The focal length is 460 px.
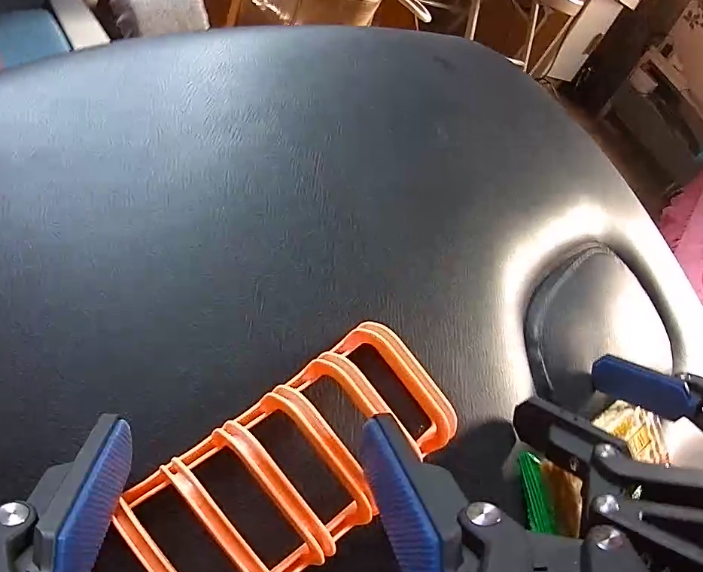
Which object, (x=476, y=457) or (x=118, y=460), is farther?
(x=476, y=457)

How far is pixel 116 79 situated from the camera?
0.620 feet

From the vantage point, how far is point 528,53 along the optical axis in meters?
1.445

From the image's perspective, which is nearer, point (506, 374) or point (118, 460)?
point (118, 460)

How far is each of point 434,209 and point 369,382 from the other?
0.110 metres

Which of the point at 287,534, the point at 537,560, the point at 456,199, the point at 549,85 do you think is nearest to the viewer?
the point at 537,560

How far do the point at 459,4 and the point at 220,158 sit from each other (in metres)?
1.493

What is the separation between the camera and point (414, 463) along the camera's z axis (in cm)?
9.7

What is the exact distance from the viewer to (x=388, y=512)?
0.096 m

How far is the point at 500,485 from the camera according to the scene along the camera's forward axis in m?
0.164

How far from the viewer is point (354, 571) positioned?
0.128 meters

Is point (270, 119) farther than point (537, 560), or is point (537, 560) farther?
point (270, 119)

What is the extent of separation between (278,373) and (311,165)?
3.96 inches

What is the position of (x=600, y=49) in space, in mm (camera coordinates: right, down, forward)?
(1176, -1022, 1660)

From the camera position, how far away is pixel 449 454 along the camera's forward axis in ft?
0.530

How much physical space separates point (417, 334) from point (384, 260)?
3.4 centimetres

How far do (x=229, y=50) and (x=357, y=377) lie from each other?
19.5 cm

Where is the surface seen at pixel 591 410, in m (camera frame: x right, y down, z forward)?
(0.125, 0.059, 0.206)

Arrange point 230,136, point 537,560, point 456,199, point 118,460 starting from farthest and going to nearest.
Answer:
point 456,199
point 230,136
point 118,460
point 537,560

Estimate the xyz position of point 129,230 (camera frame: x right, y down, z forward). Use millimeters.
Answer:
(-80, -21, 154)

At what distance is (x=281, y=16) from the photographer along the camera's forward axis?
26.39 inches

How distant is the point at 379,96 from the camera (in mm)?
259

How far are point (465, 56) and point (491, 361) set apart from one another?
272 mm
